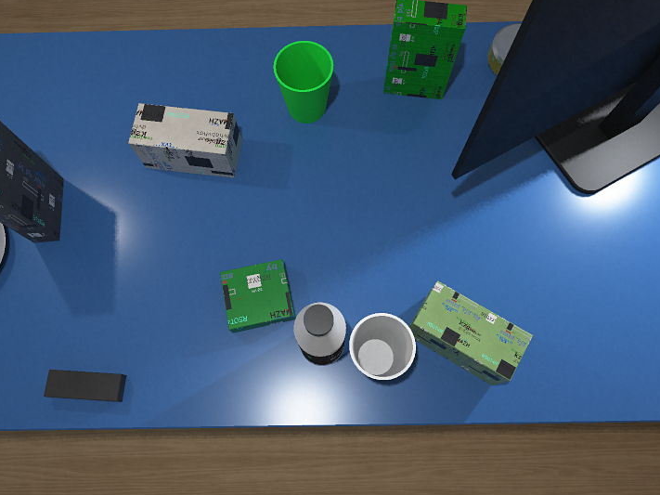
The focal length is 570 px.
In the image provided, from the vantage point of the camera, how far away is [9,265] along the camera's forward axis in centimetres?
76.2

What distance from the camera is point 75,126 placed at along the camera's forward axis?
2.704 feet

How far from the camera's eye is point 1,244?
2.468 feet

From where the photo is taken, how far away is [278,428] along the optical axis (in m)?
1.443

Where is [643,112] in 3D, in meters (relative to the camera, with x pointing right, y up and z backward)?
(0.418, 0.180, -0.758)

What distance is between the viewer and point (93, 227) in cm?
77.7

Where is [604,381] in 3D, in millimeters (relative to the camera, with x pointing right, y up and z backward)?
(341, -166, -712)

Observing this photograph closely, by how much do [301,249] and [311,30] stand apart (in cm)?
35.4

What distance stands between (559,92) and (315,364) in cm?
41.9

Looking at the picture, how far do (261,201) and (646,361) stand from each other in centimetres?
53.8

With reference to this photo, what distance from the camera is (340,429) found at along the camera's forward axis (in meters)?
1.441

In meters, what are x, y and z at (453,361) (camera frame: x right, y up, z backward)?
(0.154, -0.142, -0.713)

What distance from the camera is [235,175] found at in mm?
797

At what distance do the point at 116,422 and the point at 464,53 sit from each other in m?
0.708

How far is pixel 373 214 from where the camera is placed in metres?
0.780

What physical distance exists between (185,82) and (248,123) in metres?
0.121

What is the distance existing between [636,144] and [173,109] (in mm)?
640

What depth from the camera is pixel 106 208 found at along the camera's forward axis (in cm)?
78.6
